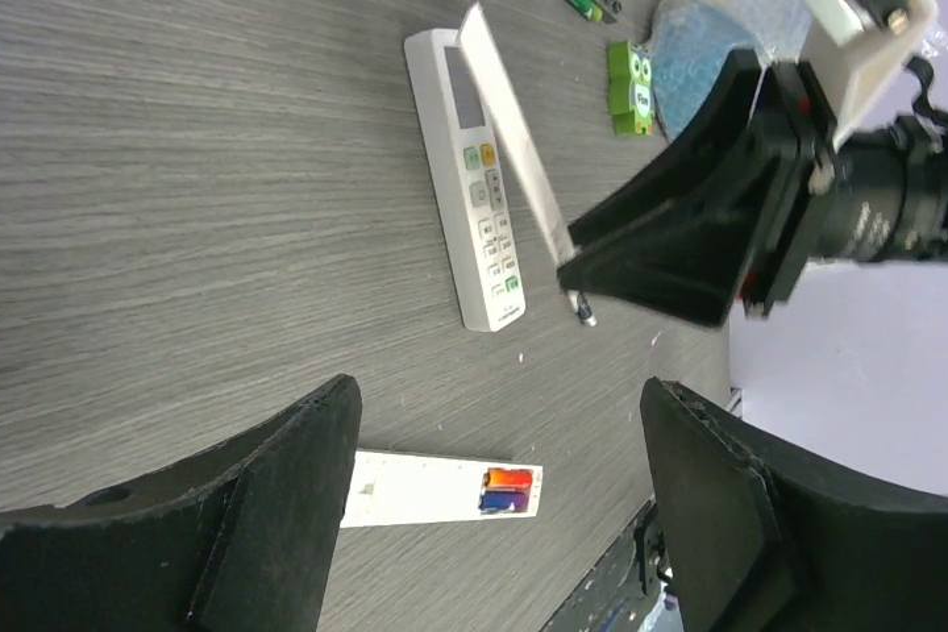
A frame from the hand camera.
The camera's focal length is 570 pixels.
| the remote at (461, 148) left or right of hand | left |
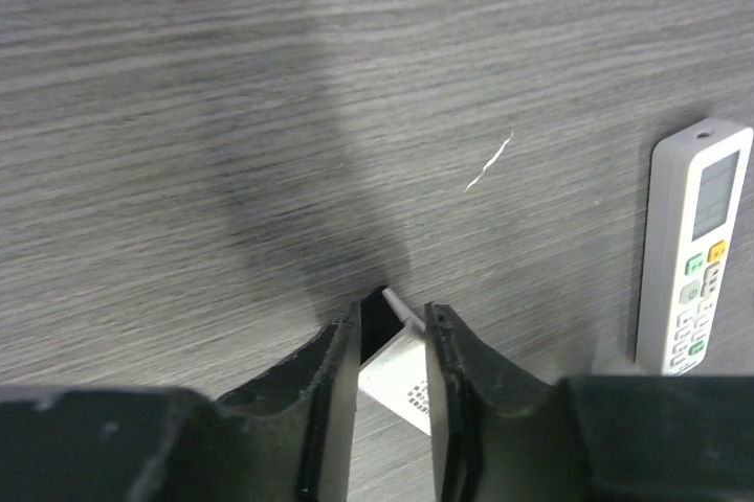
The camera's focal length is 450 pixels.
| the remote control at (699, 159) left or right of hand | right |
